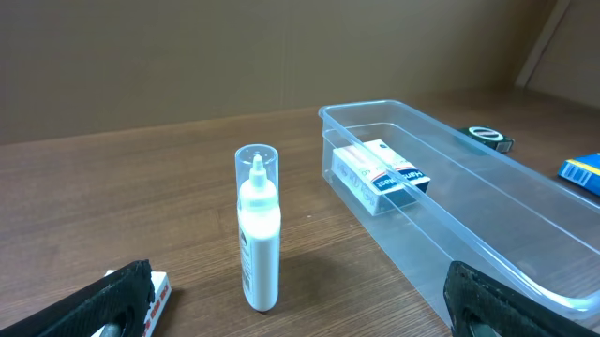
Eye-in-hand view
Q: I'm curious how wide the small white bottle is. Measure in inches. A rough figure will do.
A: 1
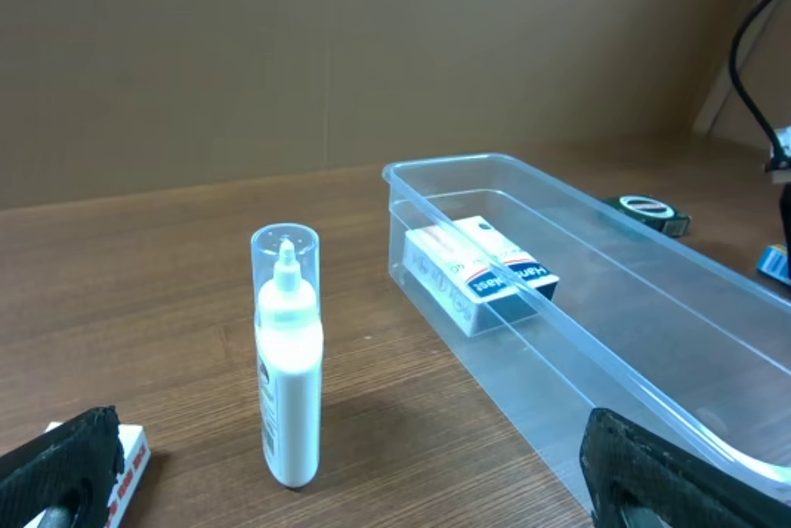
Q: I'm curious how wide the bottle is. Measure in inches. A rough figure will do.
A: 1
